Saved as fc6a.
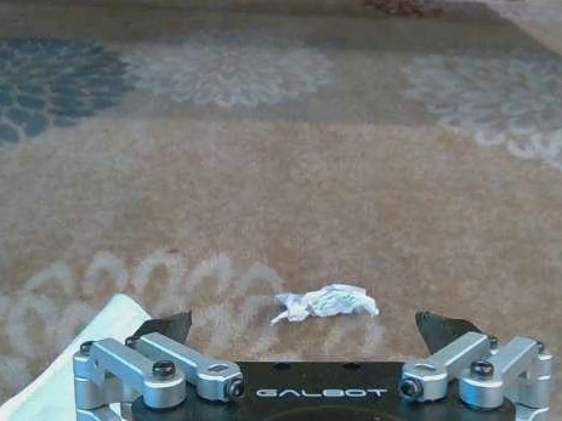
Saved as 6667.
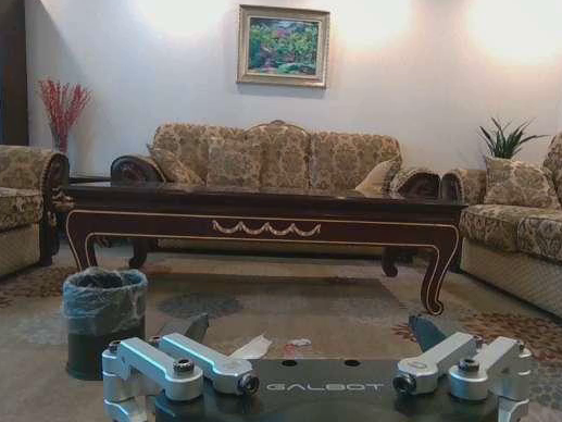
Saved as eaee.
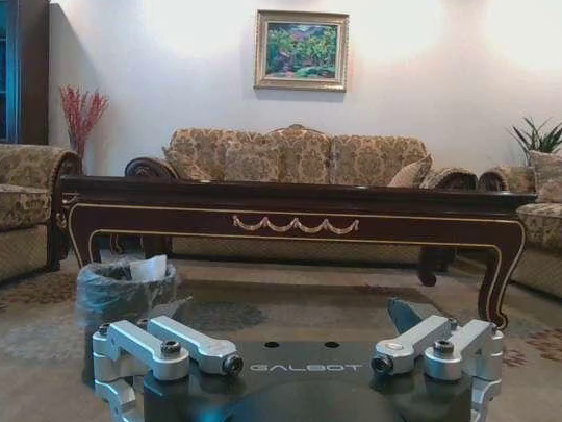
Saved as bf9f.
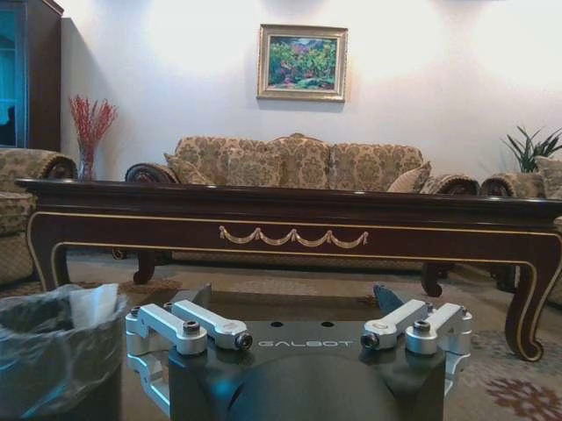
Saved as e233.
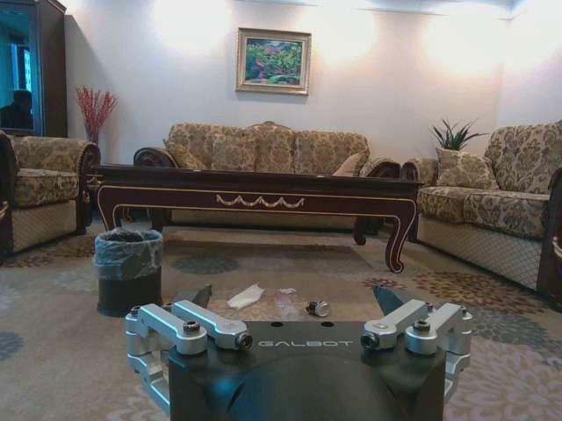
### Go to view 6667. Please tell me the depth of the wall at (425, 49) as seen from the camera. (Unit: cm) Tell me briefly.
Maybe 381.5 centimeters.

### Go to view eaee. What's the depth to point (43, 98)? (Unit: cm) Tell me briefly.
Approximately 344.8 centimeters.

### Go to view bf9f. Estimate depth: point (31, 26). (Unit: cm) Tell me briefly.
Close to 274.8 centimeters.

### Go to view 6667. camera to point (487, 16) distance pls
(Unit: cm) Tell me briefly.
Close to 381.2 centimeters.

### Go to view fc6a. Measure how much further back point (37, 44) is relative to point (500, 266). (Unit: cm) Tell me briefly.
About 37.1 centimeters further away.

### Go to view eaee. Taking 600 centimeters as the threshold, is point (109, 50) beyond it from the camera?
no

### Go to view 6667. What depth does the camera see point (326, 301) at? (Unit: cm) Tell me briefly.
201.2 centimeters from the camera.

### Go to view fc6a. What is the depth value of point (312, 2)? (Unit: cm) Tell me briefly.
The depth is 109.4 centimeters.

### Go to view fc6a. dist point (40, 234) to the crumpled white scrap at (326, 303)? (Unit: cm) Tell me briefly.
I get 26.0 centimeters.

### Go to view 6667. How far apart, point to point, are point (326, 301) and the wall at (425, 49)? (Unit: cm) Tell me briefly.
They're about 281.7 centimeters apart.

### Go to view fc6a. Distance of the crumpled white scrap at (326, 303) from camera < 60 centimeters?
yes

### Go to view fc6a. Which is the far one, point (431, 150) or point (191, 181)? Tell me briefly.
point (431, 150)

